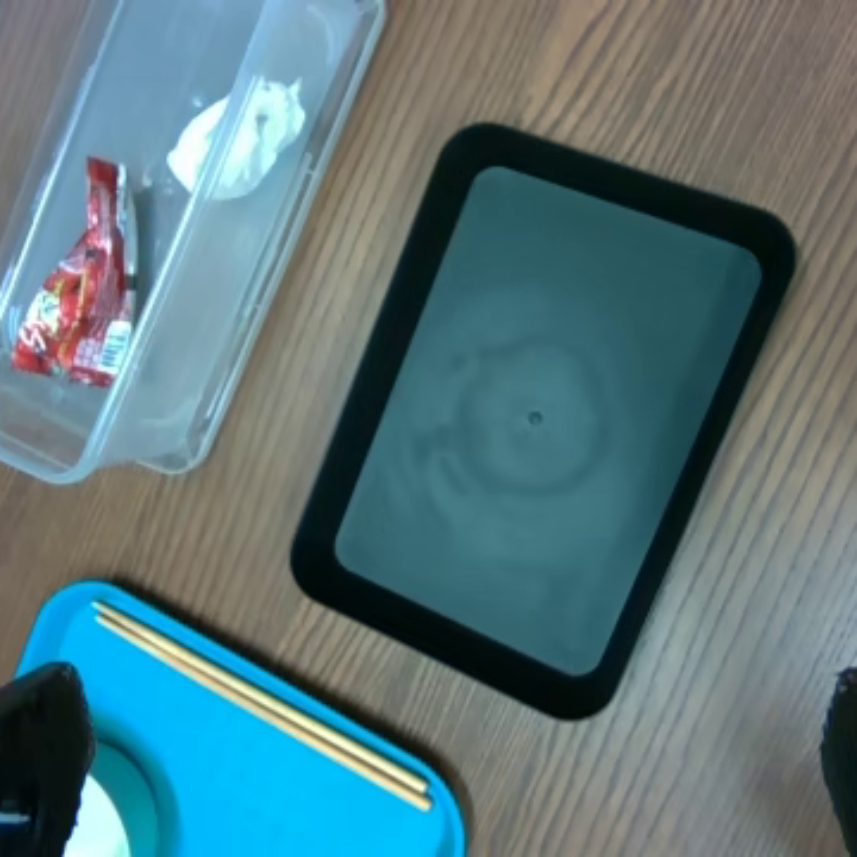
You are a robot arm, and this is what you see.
L/R offset to the teal tray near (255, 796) from the tips? Use a full sentence. The left/right gap between the gripper fingers and the teal tray measures 12.2 centimetres left.
Tell me the distance from the viewpoint to the teal tray. Use a full sentence. The teal tray sits 47.1 centimetres from the camera.
Straight-line distance, gripper fingertips to the wooden chopstick? Use a full sentence. The distance separating the wooden chopstick from the fingertips is 40.6 centimetres.
